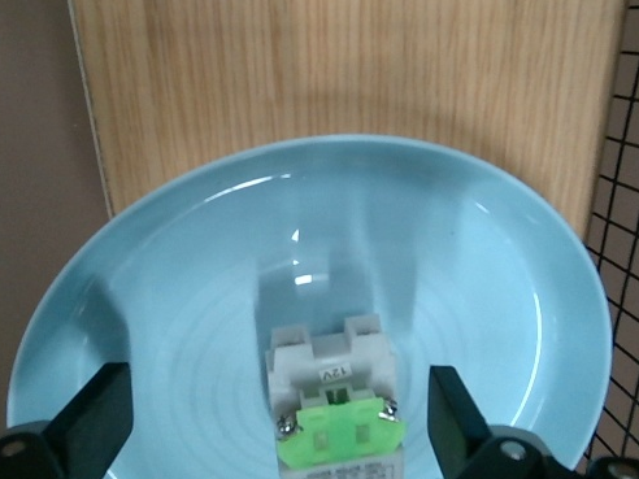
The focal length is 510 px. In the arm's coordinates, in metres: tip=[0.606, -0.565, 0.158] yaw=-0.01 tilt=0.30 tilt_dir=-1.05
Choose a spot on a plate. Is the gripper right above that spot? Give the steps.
Plate: at (152, 290)
Where the gripper would land: (280, 393)
Error right in the image: about -0.034 m
Error up in the image: about 0.046 m
Image right, in the arm's axes = (cos(yaw), sin(yaw)) = (cos(-0.01), sin(-0.01)) = (1.000, -0.010)
Image up, in the arm's axes = (-sin(yaw), cos(yaw)) = (0.010, 1.000)
Move = error right * image right + error up * image up = -0.034 * (1.000, -0.010) + 0.046 * (0.010, 1.000) = (-0.034, 0.046) m
Target = tip + move = (0.606, -0.565) + (-0.034, 0.046) = (0.572, -0.519) m
Length of the move = sqrt((-0.034)^2 + 0.046^2) = 0.057 m
Lined up (within 0.02 m)? 0.057 >= 0.02, so no
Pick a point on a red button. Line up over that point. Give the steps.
Red button: at (330, 426)
Where the gripper would land: (280, 393)
Error right in the image: about 0.012 m
Error up in the image: about 0.009 m (as if seen from straight overhead; perspective puts the point's pixel below the landing spot)
Image right, in the arm's axes = (cos(yaw), sin(yaw)) = (cos(-0.01), sin(-0.01)) = (1.000, -0.010)
Image up, in the arm's axes = (-sin(yaw), cos(yaw)) = (0.010, 1.000)
Move = error right * image right + error up * image up = 0.012 * (1.000, -0.010) + 0.009 * (0.010, 1.000) = (0.012, 0.009) m
Target = tip + move = (0.606, -0.565) + (0.012, 0.009) = (0.618, -0.556) m
Length of the move = sqrt(0.012^2 + 0.009^2) = 0.015 m
Already lined up (within 0.02 m)? 0.015 < 0.02, so yes
